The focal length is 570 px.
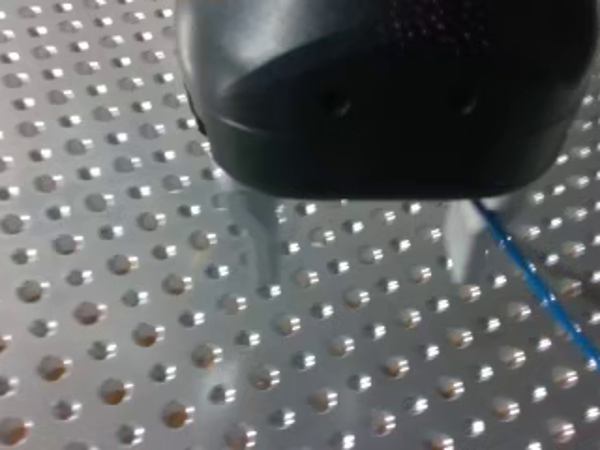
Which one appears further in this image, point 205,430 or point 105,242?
point 105,242

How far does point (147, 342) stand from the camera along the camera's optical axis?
0.19 metres

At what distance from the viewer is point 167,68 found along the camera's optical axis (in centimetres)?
25.9

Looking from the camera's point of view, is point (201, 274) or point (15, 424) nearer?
point (15, 424)

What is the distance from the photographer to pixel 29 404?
17.0 cm

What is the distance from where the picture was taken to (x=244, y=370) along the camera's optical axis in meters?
0.18

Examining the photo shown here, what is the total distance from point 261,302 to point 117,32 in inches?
5.91

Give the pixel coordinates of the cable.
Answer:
[561, 310]

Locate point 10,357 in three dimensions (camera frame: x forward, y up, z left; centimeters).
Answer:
(17.6, -4.0, 8.8)

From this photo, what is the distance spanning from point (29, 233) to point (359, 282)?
0.384ft

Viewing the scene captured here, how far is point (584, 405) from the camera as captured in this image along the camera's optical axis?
196mm

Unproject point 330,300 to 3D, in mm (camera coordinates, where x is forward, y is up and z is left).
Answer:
(204, -27, -11)

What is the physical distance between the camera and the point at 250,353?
18.8 centimetres

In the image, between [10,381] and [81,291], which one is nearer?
[10,381]

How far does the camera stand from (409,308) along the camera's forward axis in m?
0.21

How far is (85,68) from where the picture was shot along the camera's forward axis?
254mm

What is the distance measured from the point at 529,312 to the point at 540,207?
0.06m

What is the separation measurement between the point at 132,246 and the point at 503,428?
142 mm
